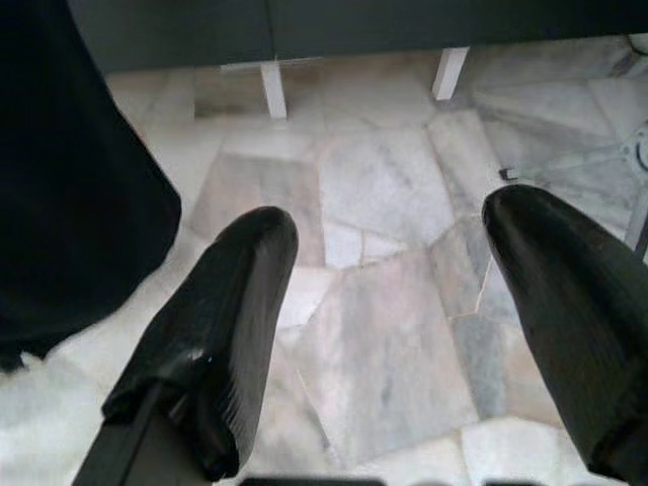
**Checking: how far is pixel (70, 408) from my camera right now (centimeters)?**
Around 68 centimeters.

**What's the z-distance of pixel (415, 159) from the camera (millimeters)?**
Close to 914 millimeters.

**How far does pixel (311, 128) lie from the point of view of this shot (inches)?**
Looks like 38 inches.

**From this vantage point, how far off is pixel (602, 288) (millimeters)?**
Somewhere near 62 millimeters.

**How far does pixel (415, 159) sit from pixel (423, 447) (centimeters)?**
57 centimeters or so.

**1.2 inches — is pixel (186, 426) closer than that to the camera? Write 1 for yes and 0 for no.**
0

